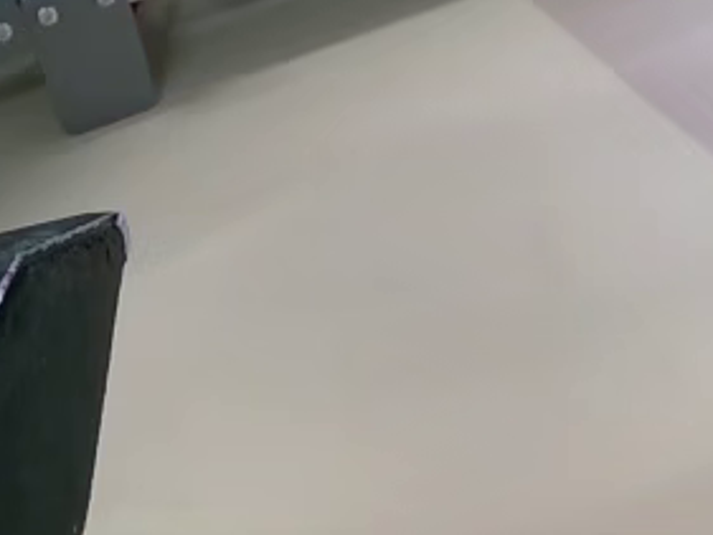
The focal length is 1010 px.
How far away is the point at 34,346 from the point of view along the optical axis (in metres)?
0.075

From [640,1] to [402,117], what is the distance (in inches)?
5.34

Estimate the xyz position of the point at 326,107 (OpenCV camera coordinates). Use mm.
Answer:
(-12, -65, 404)

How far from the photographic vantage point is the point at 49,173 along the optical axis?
1.256 ft

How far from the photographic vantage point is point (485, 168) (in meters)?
0.369

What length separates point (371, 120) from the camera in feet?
1.299

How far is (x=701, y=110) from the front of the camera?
0.384 meters

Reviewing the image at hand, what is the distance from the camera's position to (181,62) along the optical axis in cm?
43.3

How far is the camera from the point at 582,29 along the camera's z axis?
0.432 meters

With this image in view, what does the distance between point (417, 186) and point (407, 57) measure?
8.7 centimetres

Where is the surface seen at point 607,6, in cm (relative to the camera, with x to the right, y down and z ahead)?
(11.3, -11.8, 44.4)

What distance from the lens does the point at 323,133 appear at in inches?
15.39

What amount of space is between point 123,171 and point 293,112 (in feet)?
0.234

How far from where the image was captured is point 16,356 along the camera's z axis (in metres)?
0.072

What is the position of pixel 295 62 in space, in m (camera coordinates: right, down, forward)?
(-0.026, -0.089, 0.428)
